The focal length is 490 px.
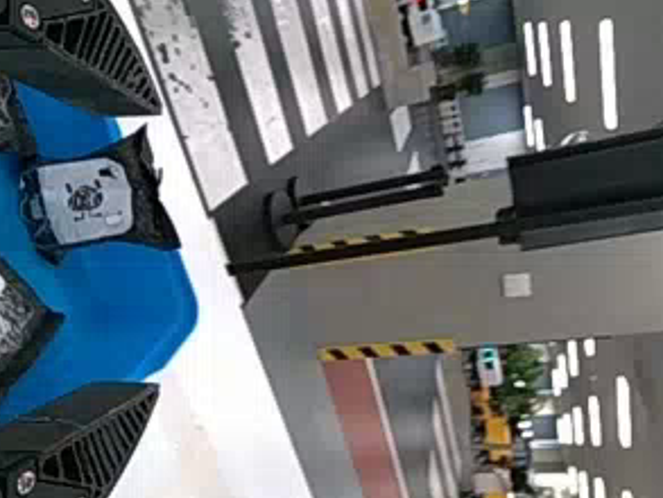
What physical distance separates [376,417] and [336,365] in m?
0.874

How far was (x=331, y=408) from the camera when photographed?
10.014 feet

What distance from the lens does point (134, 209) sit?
32.3 cm

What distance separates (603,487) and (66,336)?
9.300 m

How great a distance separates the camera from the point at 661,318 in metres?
2.367

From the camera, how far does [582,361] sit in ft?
28.020

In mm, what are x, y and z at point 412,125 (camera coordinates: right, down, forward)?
(1381, -2091, 8279)

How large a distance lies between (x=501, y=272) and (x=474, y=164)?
341.87 inches

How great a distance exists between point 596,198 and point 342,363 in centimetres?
225.4

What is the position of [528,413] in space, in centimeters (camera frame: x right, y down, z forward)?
(374.8, 312.9, 924.0)

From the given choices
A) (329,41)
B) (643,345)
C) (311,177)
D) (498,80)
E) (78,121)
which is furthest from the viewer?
(498,80)

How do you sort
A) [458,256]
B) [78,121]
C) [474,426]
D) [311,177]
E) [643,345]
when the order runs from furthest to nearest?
[474,426]
[643,345]
[311,177]
[458,256]
[78,121]

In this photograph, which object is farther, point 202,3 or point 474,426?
point 474,426

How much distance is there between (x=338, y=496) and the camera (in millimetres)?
2971

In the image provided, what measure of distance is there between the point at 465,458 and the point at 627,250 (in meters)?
7.195

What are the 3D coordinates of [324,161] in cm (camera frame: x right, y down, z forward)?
(-4.9, -64.9, 365.1)

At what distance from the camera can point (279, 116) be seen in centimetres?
294.4

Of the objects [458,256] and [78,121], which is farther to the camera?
[458,256]

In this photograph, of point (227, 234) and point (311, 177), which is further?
point (311, 177)

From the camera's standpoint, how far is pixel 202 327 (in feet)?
1.875

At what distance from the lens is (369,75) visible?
5.712 metres

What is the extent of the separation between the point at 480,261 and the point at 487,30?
9115mm

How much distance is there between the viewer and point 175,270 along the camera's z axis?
425mm
